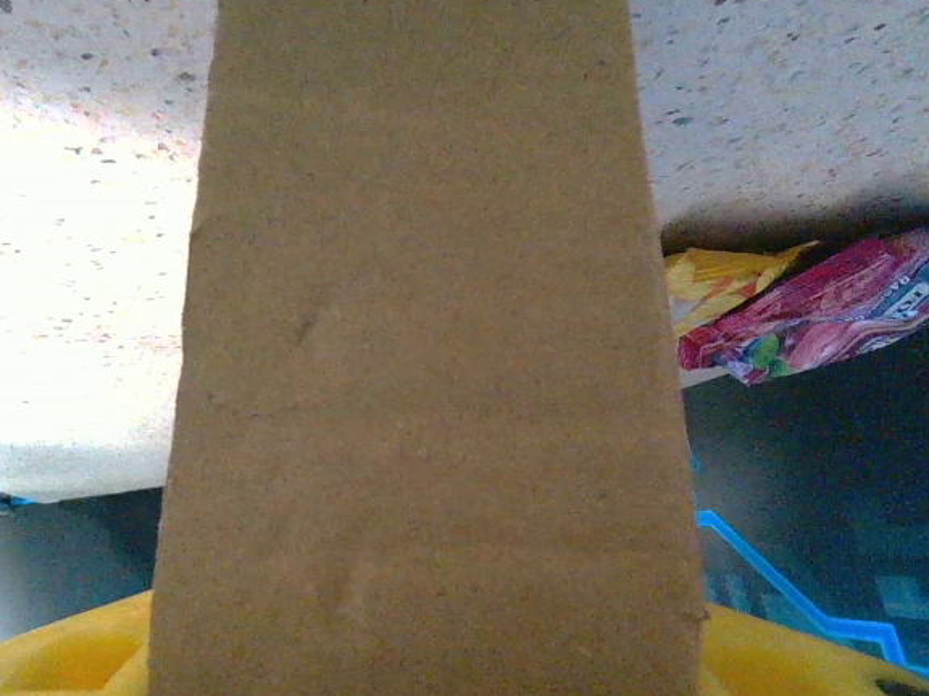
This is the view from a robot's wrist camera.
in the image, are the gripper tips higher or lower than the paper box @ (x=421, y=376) The gripper tips are lower in the image.
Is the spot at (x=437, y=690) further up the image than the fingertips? No.
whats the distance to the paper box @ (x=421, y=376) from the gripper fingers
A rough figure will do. The Euclidean distance from the gripper fingertips to the paper box @ (x=421, y=376) is 5 cm.
